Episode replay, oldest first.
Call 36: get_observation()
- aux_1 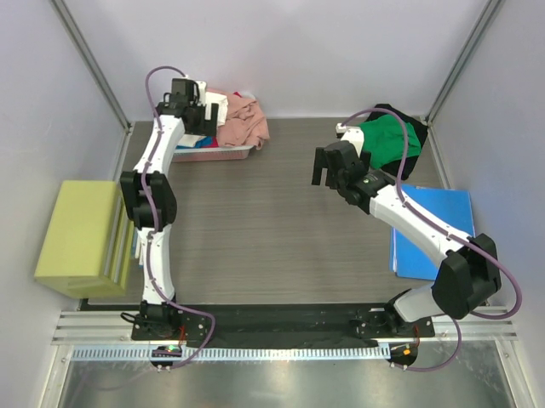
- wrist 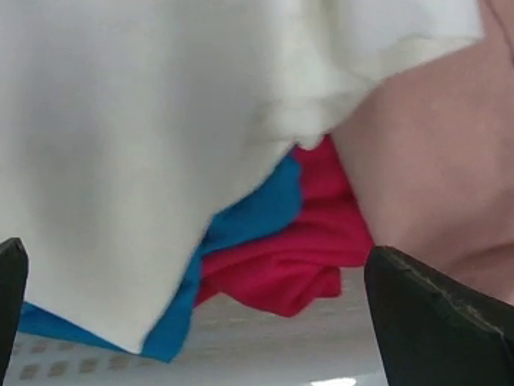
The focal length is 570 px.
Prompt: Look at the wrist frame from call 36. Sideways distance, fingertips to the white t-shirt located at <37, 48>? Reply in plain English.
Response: The lateral shift required before the jaws line up with the white t-shirt located at <37, 48> is 4.4 centimetres to the left.

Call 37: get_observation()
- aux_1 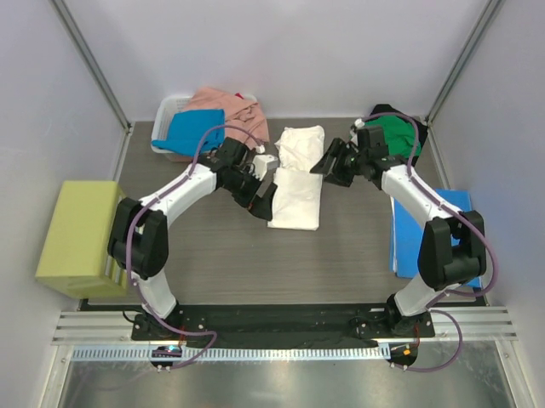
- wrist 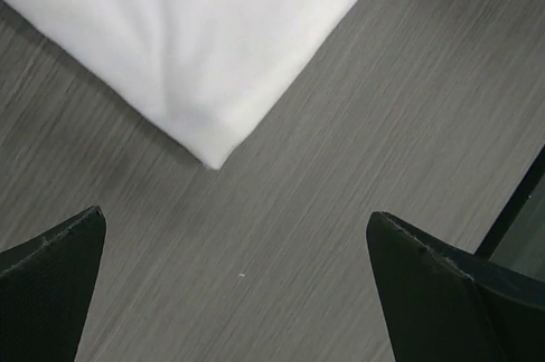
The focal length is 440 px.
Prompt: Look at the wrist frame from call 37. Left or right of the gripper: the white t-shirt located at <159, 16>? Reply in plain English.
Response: The side of the gripper that the white t-shirt located at <159, 16> is on is the left.

